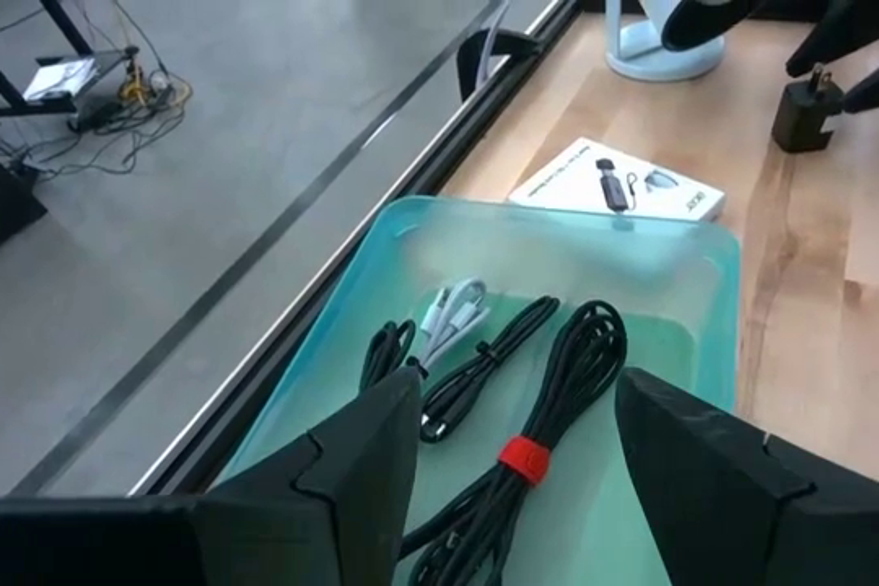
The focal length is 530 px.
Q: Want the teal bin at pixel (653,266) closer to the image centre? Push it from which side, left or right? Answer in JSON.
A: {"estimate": "right"}
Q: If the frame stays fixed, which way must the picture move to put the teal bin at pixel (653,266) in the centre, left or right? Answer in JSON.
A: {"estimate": "left"}
